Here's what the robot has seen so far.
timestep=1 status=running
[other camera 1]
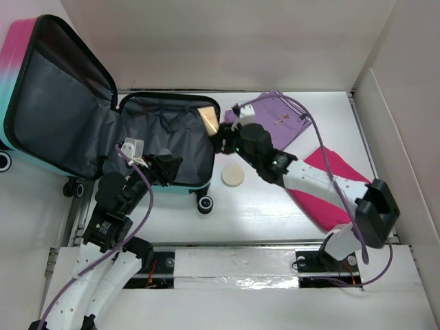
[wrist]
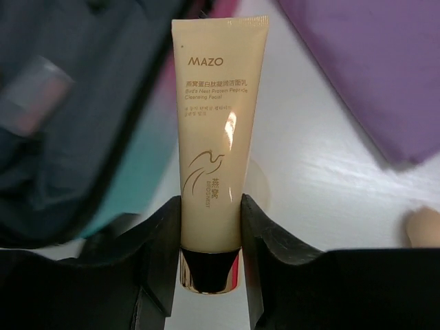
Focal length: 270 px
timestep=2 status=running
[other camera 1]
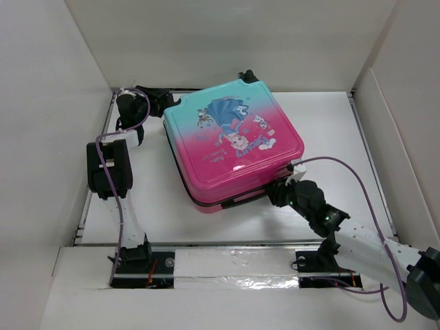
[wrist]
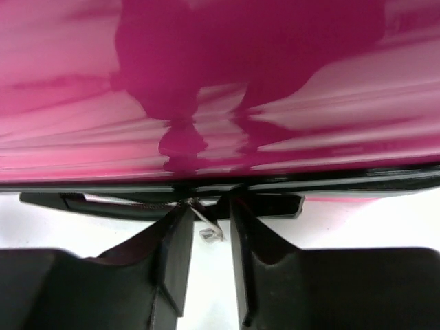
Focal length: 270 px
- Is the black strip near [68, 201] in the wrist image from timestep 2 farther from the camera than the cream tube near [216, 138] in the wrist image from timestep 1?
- yes
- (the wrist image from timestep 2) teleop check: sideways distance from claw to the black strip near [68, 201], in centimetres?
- left 9.9 cm
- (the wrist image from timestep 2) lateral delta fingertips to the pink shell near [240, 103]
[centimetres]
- right 1.0 cm
